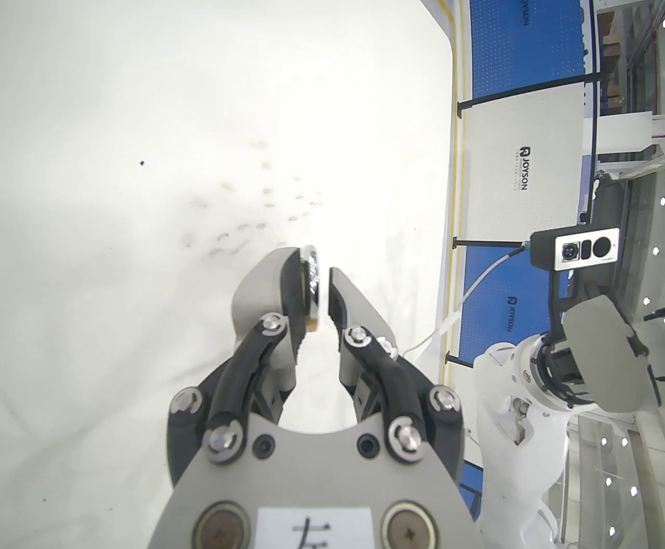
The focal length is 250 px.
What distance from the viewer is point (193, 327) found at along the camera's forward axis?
0.496 feet

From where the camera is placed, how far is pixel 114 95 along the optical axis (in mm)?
104

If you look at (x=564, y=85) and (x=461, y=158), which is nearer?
(x=564, y=85)

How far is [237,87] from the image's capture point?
0.15m

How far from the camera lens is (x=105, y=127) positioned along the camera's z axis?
0.343ft

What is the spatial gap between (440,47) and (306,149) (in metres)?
0.38

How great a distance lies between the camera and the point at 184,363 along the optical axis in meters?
0.15

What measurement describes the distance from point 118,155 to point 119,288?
2.49 inches

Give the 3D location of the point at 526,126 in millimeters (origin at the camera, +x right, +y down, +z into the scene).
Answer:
(1953, -1421, 2243)

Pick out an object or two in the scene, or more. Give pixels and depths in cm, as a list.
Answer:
- lock [312,288]: 11.1 cm

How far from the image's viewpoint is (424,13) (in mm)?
318

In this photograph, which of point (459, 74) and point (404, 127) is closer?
point (404, 127)

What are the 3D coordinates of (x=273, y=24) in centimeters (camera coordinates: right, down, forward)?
(-3.3, -16.8, 15.6)

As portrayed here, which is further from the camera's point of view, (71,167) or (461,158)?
(461,158)

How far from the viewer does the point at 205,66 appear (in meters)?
0.13

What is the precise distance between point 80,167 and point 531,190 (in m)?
3.19

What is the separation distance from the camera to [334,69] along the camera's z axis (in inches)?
8.02

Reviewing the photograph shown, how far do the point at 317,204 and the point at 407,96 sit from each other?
22.2 cm
